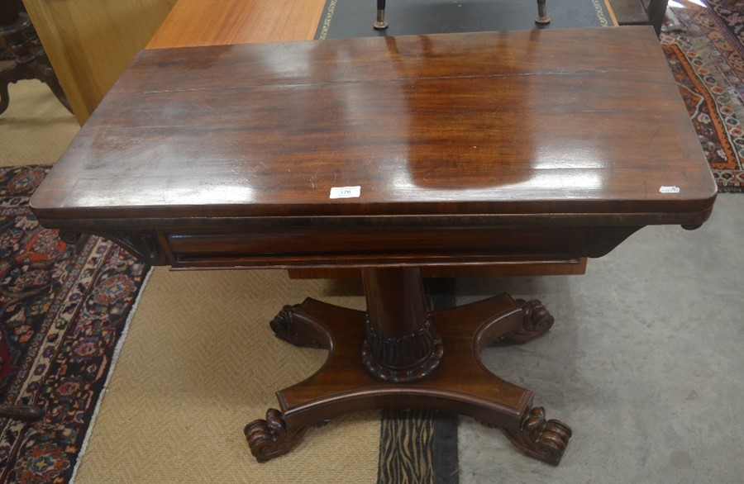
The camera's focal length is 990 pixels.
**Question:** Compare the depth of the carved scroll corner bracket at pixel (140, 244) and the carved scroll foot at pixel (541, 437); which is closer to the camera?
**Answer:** The carved scroll corner bracket, by the look of it.

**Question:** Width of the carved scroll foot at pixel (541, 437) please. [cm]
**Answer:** 11 centimetres

